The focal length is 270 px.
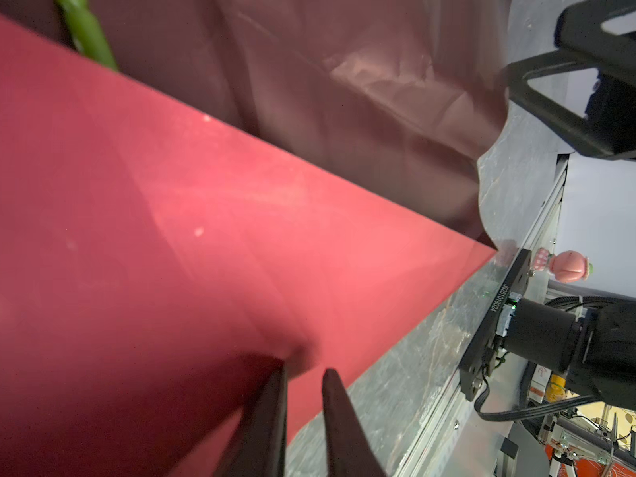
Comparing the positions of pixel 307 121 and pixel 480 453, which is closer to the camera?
pixel 307 121

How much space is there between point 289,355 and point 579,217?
66.2cm

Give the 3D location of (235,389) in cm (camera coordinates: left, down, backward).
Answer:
(2.8, 4.7, -8.8)

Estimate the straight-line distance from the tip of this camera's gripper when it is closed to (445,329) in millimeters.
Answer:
179

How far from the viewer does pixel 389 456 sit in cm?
20.7

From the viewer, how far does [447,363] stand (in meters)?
0.258

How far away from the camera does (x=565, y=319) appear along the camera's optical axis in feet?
0.992

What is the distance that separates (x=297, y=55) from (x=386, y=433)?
0.725 feet

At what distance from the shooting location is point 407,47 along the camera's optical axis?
95 millimetres

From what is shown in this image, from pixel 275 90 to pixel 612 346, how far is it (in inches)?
13.92

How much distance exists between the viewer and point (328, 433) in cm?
7.8

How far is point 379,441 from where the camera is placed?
0.190 meters

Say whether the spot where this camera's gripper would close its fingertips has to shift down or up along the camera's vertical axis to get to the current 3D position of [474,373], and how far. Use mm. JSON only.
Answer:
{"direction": "down", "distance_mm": 85}

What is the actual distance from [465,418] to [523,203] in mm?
251

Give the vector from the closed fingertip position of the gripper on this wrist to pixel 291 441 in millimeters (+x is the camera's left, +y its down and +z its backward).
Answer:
(5, 37, -29)

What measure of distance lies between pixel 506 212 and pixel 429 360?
0.167 m

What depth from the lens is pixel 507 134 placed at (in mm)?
237

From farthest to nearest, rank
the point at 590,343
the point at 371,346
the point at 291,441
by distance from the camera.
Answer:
the point at 590,343
the point at 371,346
the point at 291,441

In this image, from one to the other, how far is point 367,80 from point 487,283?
27.5 centimetres

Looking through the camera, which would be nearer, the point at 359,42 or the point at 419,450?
the point at 359,42

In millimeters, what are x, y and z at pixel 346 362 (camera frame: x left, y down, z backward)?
(-13, 57, -135)

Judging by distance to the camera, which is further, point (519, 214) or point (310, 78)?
point (519, 214)

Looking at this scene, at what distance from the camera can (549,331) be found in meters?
0.300

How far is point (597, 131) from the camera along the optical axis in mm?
174

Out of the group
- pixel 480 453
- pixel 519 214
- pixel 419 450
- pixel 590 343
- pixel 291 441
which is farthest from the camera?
pixel 480 453

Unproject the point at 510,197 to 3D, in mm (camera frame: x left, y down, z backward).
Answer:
(-194, -39, -286)

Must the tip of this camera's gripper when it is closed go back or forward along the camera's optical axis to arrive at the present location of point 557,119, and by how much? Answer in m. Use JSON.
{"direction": "forward", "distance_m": 0.080}
